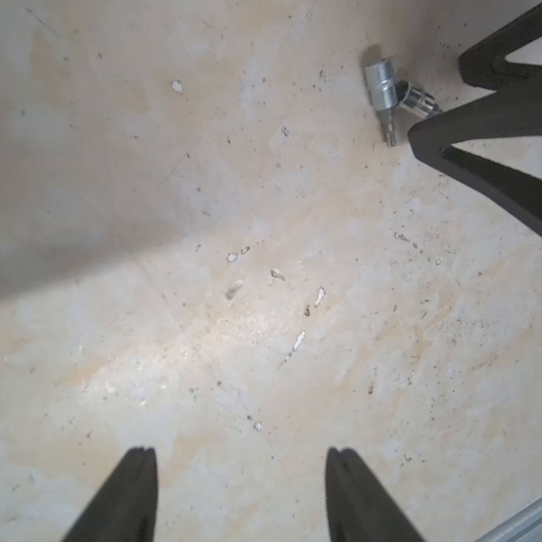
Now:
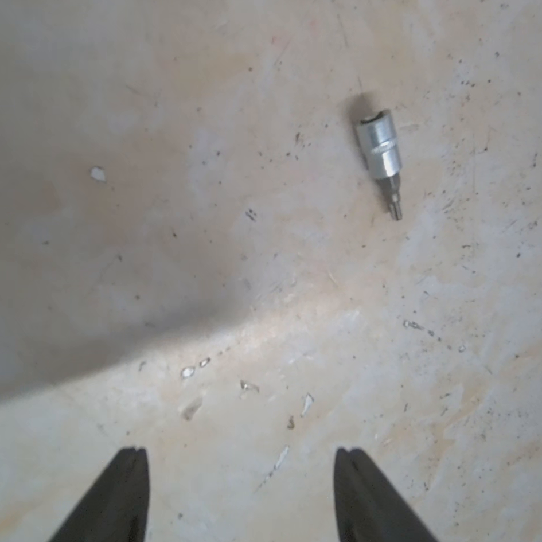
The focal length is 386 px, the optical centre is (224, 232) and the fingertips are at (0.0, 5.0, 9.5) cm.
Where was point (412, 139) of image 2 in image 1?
[404, 83]
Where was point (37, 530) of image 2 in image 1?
[108, 382]
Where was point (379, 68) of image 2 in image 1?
[381, 26]
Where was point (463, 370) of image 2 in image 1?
[439, 281]
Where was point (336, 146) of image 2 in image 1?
[348, 83]
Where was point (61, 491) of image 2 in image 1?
[129, 349]
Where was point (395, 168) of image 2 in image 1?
[391, 102]
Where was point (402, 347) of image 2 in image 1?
[393, 255]
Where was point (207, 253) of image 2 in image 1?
[252, 159]
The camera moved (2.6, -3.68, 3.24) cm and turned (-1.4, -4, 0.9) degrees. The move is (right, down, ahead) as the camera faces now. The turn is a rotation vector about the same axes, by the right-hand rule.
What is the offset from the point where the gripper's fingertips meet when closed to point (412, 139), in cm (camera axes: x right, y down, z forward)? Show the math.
Same point in image 1: (404, 83)
Lens distortion: small, but non-square pixels can throw off triangulation
Depth ≈ 12.8 cm
Right of the camera ≈ 6.2 cm
Down from the camera ≈ -2.9 cm
Offset = (right, down, depth) - fingertips = (6.2, -2.9, 12.8) - (0.0, 5.0, 9.5) = (6.2, -7.9, 3.3) cm
If I closed now, would that point be between the fingertips? no
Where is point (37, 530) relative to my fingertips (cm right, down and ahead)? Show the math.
Same point in image 1: (108, 382)
Lens distortion: small
With the camera's turn undone = (108, 382) rotated by (1.4, 4, -0.9) degrees = (140, 370)
Parallax in y = 370 - 530 = -160 px
Pixels from centre = 370 - 232 = 138 px
Depth = (focal length × move down - pixels from centre × move ahead) / parallax = (386 × (-3.68) - 138 × 3.24) / (-160) = (-1420.48 - 447.12) / (-160) = -1867.6 / (-160) = 11.7 cm
Right of the camera ≈ -5.7 cm
Down from the camera ≈ 8.5 cm
Offset = (right, down, depth) - fingertips = (-5.7, 8.5, 11.7) - (0.0, 5.0, 9.5) = (-5.7, 3.5, 2.2) cm
If I closed now, would that point be between the fingertips? no
